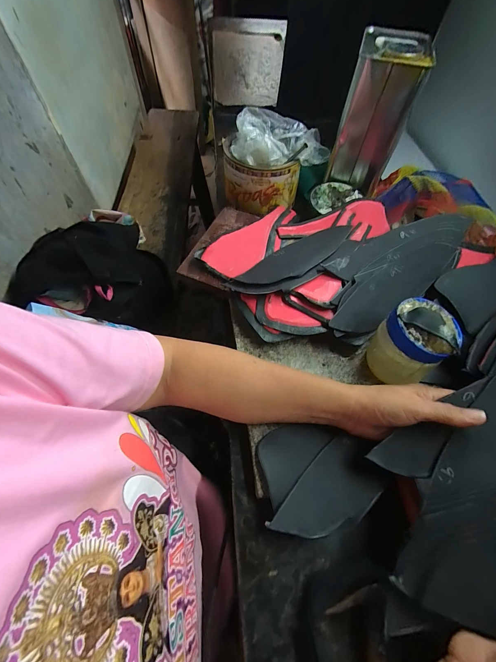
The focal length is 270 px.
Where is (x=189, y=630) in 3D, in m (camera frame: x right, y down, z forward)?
(-0.056, 0.289, 0.258)

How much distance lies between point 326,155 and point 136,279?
0.458 metres

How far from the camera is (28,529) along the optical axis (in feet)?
0.502

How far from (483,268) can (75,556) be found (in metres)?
0.561

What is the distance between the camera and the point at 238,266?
41.9 centimetres

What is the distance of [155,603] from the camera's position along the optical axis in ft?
0.691

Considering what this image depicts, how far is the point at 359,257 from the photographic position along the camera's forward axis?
0.402 meters

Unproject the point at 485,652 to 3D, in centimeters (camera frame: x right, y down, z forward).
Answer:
(16.5, 22.3, 18.8)

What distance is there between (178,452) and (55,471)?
0.199 metres

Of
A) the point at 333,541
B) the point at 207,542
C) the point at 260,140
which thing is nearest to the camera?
the point at 333,541

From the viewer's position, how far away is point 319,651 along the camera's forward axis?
24.8 cm

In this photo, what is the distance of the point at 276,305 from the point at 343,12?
2.282 feet

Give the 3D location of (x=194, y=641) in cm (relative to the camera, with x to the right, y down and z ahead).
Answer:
(-5.2, 30.2, 26.1)

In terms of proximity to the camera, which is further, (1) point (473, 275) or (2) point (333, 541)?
(1) point (473, 275)

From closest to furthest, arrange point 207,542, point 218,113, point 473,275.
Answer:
point 207,542, point 473,275, point 218,113

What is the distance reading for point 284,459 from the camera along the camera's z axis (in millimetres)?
306

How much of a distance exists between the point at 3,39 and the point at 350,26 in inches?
31.02

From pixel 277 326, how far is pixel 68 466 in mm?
267

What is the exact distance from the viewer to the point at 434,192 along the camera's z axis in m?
0.468

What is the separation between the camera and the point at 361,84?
1.373ft

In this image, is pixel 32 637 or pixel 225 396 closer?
pixel 32 637

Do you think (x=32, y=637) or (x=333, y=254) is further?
(x=333, y=254)

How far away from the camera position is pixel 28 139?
0.666 meters
